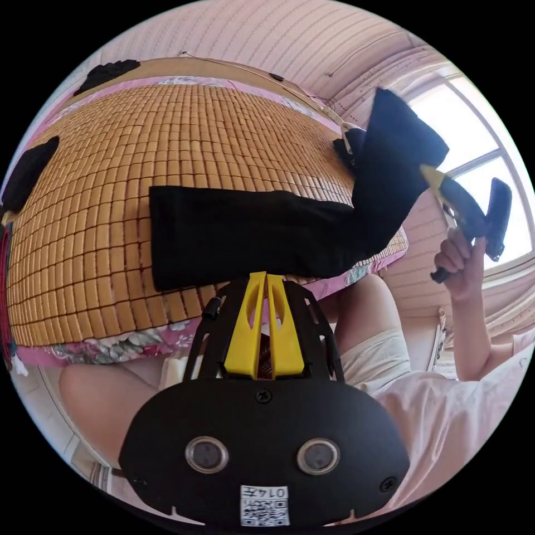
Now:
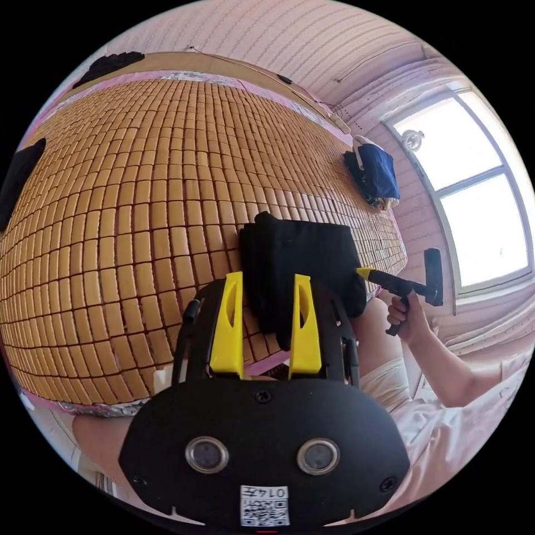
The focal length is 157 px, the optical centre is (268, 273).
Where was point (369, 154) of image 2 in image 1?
[355, 138]
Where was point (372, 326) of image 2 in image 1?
[367, 297]
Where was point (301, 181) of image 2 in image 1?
[285, 162]
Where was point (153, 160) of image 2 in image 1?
[155, 148]
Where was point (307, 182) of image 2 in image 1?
[292, 163]
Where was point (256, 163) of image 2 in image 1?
[243, 148]
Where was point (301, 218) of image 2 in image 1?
[284, 191]
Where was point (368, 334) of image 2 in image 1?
[363, 304]
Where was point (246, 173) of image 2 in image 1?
[233, 155]
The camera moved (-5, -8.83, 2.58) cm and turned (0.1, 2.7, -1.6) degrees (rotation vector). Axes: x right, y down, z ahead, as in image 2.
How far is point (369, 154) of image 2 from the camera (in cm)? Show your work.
Match in image 1: (355, 138)
Lens distortion: too large to triangulate
Estimated depth ≈ 50.7 cm
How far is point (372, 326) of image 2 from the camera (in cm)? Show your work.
Match in image 1: (367, 297)
Lens distortion: too large to triangulate
Estimated depth ≈ 44.0 cm
